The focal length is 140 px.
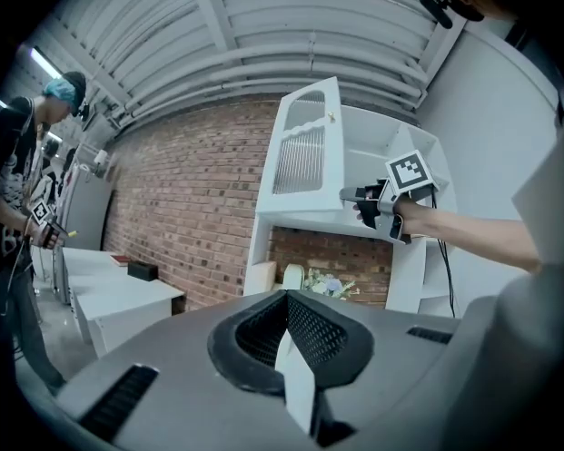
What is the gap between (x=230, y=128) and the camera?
0.96 meters

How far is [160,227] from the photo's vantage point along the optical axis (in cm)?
88.7

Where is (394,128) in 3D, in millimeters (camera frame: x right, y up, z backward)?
(655, 567, -557)

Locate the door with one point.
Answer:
(302,153)

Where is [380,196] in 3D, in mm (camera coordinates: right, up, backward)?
(172, 50, -205)

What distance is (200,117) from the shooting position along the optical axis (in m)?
1.05

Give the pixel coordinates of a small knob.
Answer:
(331, 117)

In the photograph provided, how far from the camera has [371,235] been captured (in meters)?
0.60

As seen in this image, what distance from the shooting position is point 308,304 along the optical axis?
0.277ft

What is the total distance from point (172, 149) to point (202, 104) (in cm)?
63.3

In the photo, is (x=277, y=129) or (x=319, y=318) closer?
(x=319, y=318)

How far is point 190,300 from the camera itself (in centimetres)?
77.3

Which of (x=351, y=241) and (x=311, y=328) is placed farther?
(x=351, y=241)

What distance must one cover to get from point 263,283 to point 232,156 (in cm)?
89.1

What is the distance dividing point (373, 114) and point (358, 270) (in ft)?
2.90

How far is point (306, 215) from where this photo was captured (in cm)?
47.1

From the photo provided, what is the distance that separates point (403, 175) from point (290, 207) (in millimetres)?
301

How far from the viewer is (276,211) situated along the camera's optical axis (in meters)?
0.45

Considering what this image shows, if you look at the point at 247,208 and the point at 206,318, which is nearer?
the point at 206,318
